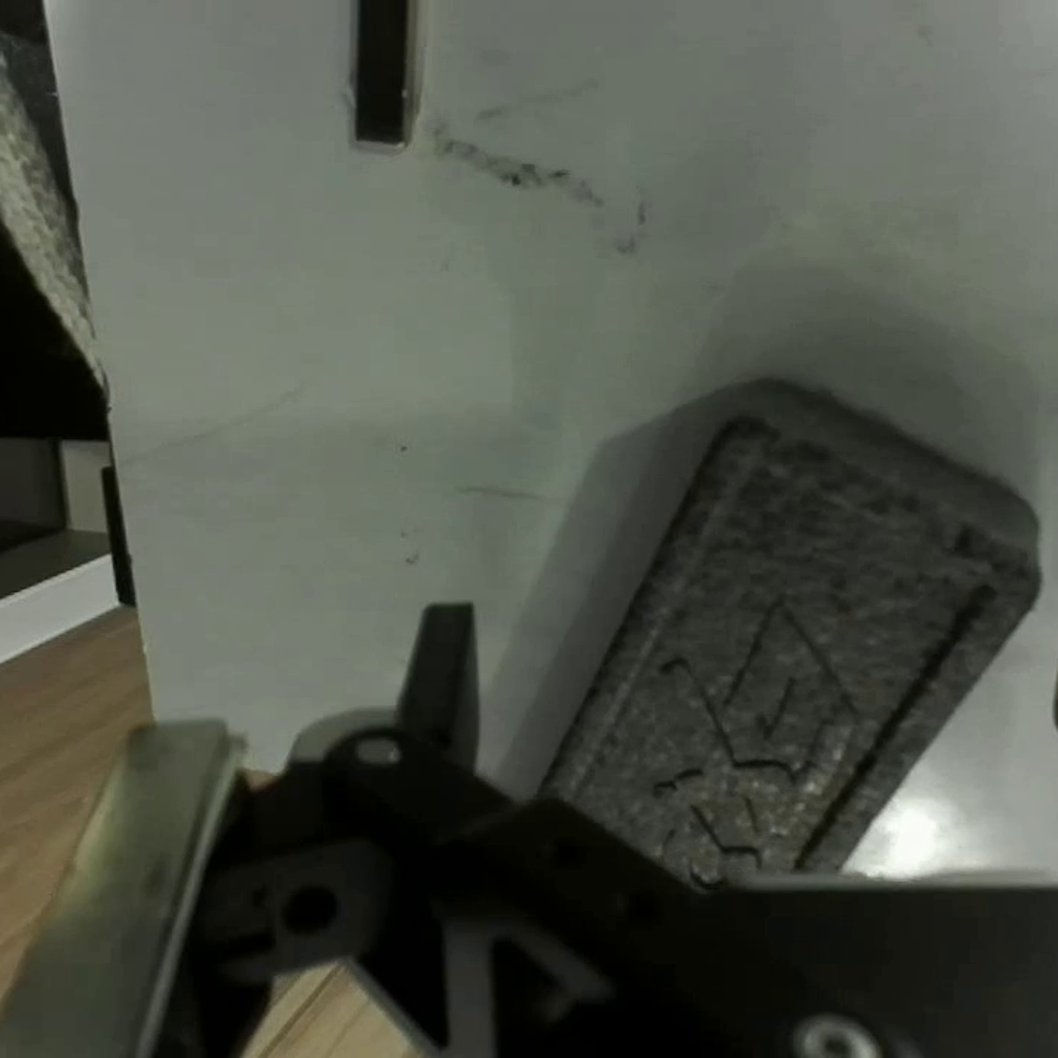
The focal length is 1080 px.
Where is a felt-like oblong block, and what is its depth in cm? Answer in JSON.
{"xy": [794, 632], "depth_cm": 16.5}
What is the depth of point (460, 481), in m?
0.206
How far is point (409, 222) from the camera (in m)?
0.195
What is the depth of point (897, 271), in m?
0.170
